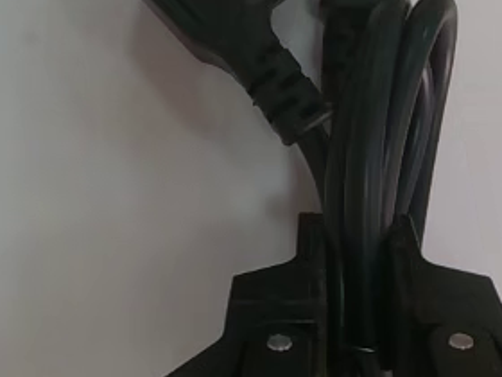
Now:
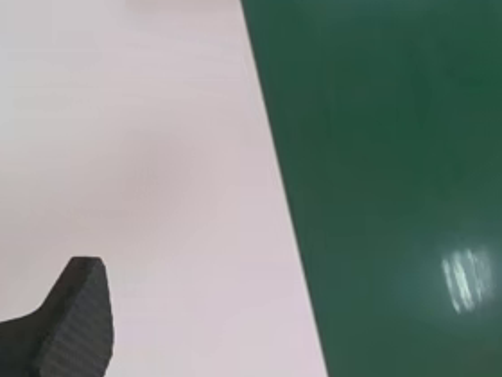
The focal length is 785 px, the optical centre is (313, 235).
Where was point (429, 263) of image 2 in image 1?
out of view
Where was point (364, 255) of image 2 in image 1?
out of view
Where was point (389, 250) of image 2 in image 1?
out of view
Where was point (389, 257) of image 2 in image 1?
out of view
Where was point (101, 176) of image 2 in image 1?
out of view
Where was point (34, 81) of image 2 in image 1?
out of view
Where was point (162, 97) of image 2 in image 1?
out of view
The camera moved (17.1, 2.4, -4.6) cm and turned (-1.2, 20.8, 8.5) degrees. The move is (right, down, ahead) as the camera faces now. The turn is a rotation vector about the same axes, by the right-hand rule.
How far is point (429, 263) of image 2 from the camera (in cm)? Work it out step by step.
Match in image 1: out of view, so can't triangulate
Depth by eye ≈ 49.7 cm
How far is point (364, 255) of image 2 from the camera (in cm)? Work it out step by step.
Match in image 1: out of view, so can't triangulate
Depth by eye ≈ 45.9 cm
